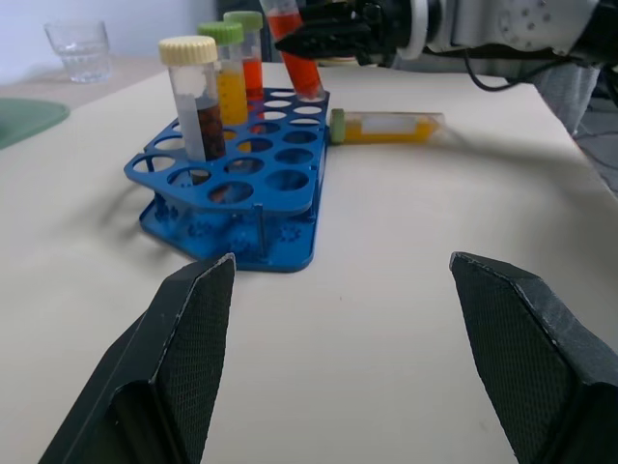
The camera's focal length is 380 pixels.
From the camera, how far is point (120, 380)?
0.058 metres
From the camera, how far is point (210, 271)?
0.086 metres
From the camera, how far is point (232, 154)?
0.273 metres
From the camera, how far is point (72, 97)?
0.581 metres
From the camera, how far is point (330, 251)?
0.261 metres
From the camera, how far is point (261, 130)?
0.327 metres
